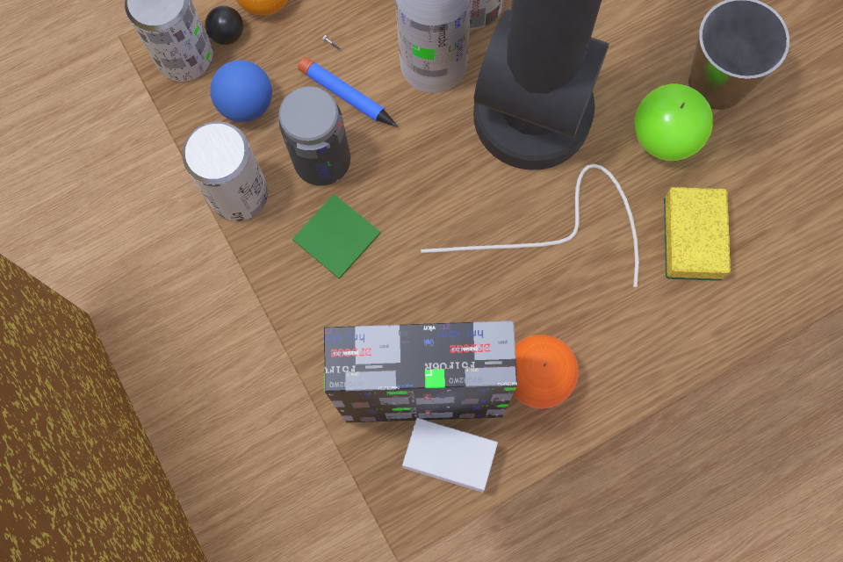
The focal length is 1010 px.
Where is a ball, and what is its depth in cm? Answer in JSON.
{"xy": [241, 90], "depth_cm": 106.5}
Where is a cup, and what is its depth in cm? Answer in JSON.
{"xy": [737, 50], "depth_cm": 111.0}
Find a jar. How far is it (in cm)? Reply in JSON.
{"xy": [314, 135], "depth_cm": 98.3}
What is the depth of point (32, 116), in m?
1.968
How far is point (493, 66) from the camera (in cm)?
98.0
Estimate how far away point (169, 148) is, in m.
1.945
